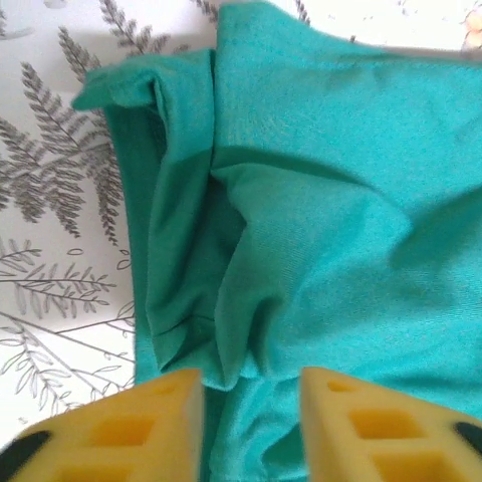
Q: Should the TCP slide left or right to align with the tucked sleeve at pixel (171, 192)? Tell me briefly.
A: To center on the tucked sleeve at pixel (171, 192), the arm must translate left.
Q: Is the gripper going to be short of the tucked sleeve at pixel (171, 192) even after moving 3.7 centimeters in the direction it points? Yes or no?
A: yes
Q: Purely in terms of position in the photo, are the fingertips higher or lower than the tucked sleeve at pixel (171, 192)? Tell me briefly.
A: The fingertips are lower in the photo.
